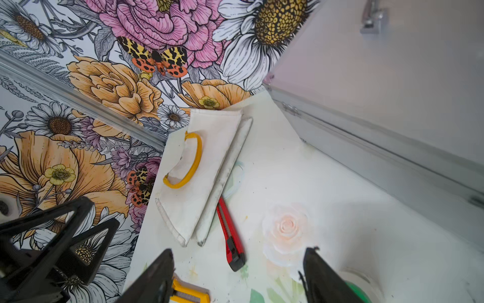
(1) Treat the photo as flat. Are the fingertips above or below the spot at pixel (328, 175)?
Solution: Below
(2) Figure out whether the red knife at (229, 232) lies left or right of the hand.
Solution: Left
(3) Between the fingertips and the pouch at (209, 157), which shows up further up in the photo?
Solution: The pouch at (209, 157)
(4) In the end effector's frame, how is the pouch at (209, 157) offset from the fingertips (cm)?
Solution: 8 cm left, 12 cm down, 36 cm forward
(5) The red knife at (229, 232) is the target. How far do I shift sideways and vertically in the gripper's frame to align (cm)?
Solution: 2 cm left, 20 cm down
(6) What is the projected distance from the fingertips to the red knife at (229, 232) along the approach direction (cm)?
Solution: 19 cm
